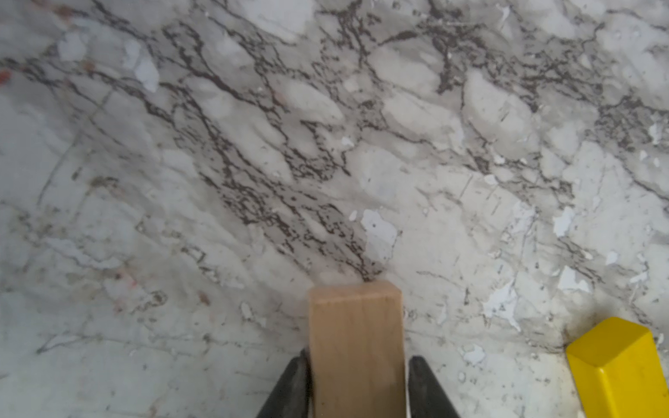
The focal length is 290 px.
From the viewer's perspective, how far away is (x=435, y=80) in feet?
0.35

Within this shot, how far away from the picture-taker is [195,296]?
0.09 metres

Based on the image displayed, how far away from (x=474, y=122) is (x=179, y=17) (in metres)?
0.10

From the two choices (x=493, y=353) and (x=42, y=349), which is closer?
(x=42, y=349)

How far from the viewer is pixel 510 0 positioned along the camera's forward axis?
0.362ft

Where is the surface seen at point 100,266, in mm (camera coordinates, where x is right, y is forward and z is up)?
(-67, 89, -15)

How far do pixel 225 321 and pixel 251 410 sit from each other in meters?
0.03

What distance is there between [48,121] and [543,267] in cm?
17.6

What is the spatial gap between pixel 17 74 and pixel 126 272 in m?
0.06

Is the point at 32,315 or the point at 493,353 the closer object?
the point at 32,315

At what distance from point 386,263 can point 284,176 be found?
0.151 ft

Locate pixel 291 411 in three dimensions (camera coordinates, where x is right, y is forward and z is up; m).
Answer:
(-0.010, 0.072, -0.046)

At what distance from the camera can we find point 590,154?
0.392 ft

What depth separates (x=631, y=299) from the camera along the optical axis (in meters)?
0.13

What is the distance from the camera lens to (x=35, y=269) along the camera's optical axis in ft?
0.28

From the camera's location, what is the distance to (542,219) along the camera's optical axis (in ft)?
0.38

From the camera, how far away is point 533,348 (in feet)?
0.38

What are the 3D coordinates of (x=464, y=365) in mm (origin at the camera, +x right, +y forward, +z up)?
(51, 111, -57)

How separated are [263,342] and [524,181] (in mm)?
115

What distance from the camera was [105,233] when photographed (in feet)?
0.29

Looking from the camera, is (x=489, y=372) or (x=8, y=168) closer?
(x=8, y=168)
